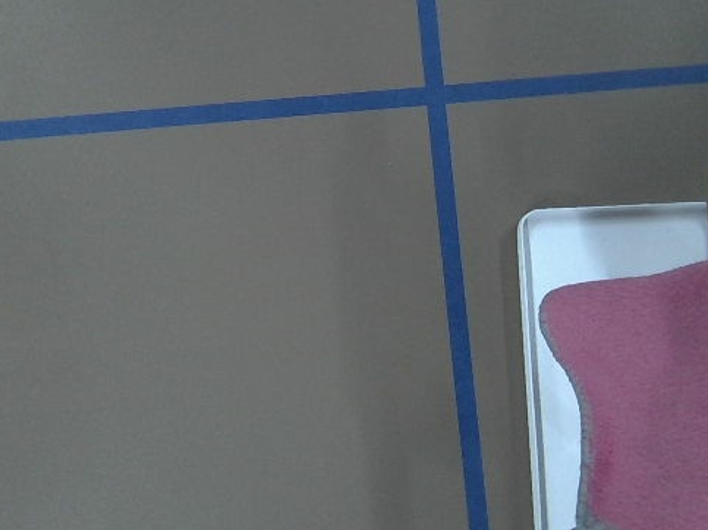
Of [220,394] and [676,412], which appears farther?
[220,394]

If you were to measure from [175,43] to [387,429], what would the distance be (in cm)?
22.9

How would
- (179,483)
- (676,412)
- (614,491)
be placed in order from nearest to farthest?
(676,412) < (614,491) < (179,483)

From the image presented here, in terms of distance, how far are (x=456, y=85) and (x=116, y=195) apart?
186 millimetres

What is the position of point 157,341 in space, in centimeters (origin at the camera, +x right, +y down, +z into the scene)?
(-10.0, 3.9, 34.8)

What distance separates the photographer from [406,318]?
1.155 feet

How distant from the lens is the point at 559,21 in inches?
14.11

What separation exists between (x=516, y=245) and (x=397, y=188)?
6.8 centimetres

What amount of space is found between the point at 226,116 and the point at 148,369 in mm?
136

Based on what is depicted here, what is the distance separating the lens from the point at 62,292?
34.7 centimetres

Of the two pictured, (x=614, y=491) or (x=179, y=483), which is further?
(x=179, y=483)

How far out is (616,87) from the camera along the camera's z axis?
14.13 inches

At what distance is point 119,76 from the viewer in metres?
0.351

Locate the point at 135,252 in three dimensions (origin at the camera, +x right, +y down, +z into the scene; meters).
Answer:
(-0.112, -0.006, 0.349)

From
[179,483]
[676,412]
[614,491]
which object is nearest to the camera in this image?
[676,412]

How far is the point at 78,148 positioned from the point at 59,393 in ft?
0.412

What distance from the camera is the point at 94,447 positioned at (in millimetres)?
345

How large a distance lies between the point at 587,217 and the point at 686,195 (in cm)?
5.4

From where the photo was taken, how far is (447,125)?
35.5 cm

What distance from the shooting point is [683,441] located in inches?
9.14

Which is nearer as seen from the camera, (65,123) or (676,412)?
(676,412)

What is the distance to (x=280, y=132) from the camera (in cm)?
35.3

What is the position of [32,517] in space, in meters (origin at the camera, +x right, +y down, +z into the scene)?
(-0.161, 0.127, 0.344)
